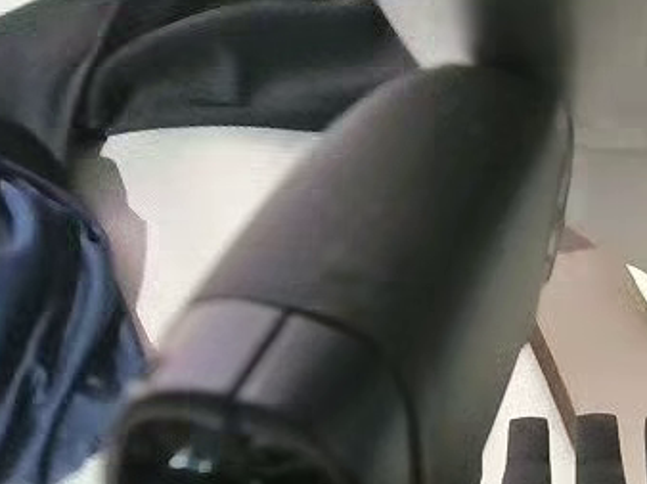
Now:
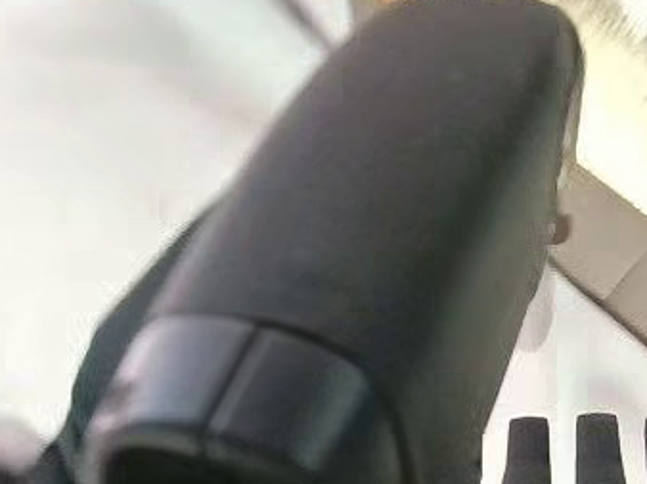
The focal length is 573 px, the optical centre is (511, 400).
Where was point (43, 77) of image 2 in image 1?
out of view
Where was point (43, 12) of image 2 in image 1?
out of view
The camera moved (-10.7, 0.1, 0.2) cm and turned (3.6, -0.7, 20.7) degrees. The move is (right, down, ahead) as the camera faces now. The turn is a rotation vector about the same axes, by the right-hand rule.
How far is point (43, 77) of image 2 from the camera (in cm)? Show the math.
Same point in image 1: out of view, so can't triangulate
Depth ≈ 43.6 cm
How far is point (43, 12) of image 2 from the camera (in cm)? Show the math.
Same point in image 1: out of view, so can't triangulate
Depth ≈ 44.6 cm
